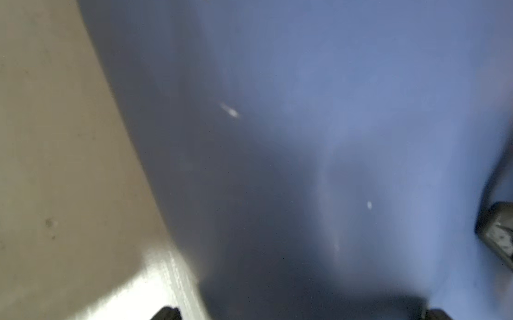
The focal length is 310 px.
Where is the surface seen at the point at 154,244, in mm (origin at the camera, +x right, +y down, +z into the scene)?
(-35, 29, 120)

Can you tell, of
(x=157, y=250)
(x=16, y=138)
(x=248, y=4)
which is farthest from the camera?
(x=157, y=250)

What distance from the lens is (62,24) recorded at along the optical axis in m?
0.096

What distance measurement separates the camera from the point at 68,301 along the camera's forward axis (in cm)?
10.8

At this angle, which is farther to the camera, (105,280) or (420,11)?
(105,280)

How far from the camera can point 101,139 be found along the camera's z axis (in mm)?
106

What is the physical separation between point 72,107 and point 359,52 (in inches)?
3.45

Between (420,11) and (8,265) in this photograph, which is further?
(8,265)

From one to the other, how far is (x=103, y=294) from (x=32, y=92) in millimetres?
63

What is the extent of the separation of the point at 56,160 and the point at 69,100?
1.7cm

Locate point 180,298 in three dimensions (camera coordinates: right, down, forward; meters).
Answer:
(-0.028, 0.050, 0.127)

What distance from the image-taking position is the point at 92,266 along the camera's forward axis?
0.110m

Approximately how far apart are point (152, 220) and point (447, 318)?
98mm

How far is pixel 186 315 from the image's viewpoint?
0.129 m

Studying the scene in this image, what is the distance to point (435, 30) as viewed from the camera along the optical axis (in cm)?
5.5

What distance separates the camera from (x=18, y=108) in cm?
9.6

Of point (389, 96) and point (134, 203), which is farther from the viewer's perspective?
point (134, 203)

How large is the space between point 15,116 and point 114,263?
0.051 m

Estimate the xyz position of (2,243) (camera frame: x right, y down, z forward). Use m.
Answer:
(-0.069, 0.022, 0.099)

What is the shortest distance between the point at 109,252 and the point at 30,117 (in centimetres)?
4.5

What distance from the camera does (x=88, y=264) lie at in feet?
0.360

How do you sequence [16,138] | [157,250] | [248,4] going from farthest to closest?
[157,250]
[16,138]
[248,4]

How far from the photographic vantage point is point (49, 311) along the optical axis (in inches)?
4.18
